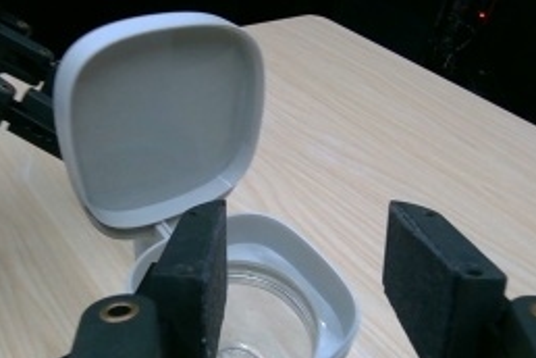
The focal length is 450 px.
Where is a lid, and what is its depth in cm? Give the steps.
Location: (158, 86)
Endpoints: (58, 137), (262, 97)
Apparent size = √((262 - 58)² + (137 - 97)²) = 208 px
Physical size ≈ 7.6 cm
Depth = focal length · physical size / apparent size = 450 · 7.6 / 208 = 16.4 cm
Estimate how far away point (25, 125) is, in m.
0.201
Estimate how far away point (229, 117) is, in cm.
18.1
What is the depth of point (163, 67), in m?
0.149
